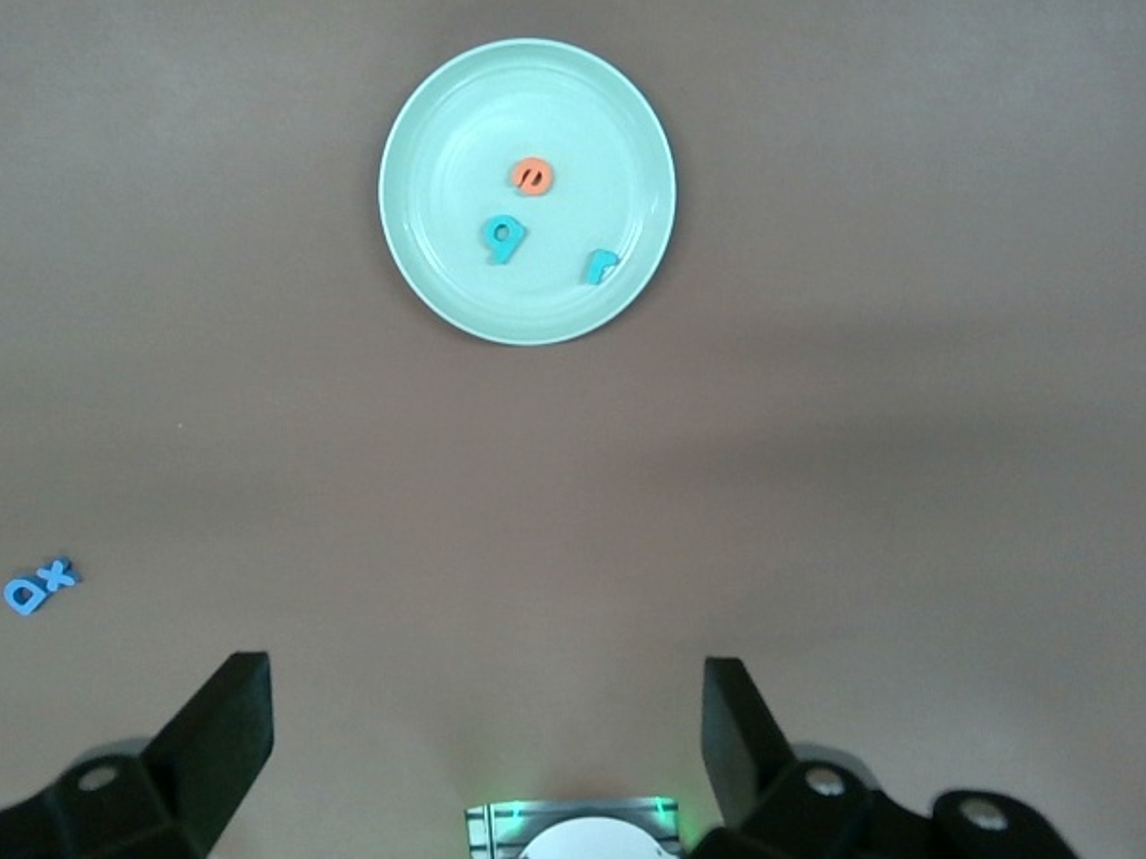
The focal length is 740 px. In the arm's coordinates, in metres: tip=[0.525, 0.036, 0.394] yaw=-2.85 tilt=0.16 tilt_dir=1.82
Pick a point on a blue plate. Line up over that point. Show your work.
Blue plate: at (514, 99)
Spot straight below the gripper: (525, 347)
Error right in the picture ≈ -0.005 m
Error up in the picture ≈ 0.167 m
Picture right, in the arm's axes = (cos(yaw), sin(yaw)) = (cos(-2.85), sin(-2.85)) = (-0.958, -0.287)
Picture up, in the arm's axes = (-sin(yaw), cos(yaw)) = (0.287, -0.958)
Move = error right × picture right + error up × picture up = -0.005 × (-0.958, -0.287) + 0.167 × (0.287, -0.958) = (0.053, -0.159) m
Target = tip + move = (0.525, 0.036) + (0.053, -0.159) = (0.578, -0.123) m
Length of the move = √(0.053² + (-0.159)²) = 0.168 m
Already lined up (within 0.02 m)? 0.168 ≥ 0.02, so no
